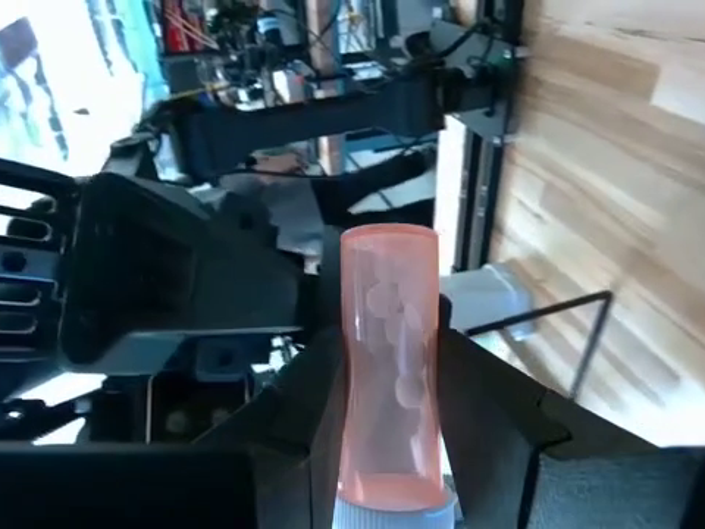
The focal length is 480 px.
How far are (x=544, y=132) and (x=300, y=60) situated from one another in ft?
4.08

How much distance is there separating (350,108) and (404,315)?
0.50 metres

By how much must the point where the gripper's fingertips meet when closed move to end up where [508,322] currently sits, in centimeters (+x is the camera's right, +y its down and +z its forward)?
(15.3, 4.1, 38.5)

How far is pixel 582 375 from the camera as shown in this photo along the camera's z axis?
0.60 meters

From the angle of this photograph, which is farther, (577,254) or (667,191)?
(577,254)

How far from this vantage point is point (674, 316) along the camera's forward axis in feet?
1.46

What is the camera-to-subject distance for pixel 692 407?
44.7 centimetres

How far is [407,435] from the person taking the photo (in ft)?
0.34

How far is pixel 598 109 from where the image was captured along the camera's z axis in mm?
476

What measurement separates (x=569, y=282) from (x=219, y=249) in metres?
0.52

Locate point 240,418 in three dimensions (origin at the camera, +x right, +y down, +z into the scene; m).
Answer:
(-0.015, 0.021, 0.065)

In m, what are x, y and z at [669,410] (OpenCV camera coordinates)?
(0.321, 0.148, 0.476)

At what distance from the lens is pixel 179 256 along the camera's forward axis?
16.1cm

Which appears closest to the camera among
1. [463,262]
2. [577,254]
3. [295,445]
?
[295,445]

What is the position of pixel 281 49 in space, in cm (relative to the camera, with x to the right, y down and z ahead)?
(-24.0, -72.6, 160.6)

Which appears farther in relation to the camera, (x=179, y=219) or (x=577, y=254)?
(x=577, y=254)

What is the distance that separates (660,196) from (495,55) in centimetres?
26.1

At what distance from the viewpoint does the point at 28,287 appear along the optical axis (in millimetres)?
159

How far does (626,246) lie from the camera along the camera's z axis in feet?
1.58

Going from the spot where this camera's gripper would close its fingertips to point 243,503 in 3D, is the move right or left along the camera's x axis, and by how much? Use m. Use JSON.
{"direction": "left", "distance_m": 0.019}

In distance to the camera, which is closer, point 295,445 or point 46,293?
point 295,445

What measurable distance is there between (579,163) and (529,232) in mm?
140

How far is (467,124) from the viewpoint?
0.67 meters

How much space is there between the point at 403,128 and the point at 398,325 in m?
0.52

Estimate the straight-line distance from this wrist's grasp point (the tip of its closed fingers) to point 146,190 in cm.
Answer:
10.4

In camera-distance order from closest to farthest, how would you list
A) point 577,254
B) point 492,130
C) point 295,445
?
point 295,445
point 577,254
point 492,130

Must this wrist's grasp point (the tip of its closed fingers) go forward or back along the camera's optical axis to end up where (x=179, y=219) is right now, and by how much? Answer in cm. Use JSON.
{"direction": "forward", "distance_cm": 5.1}
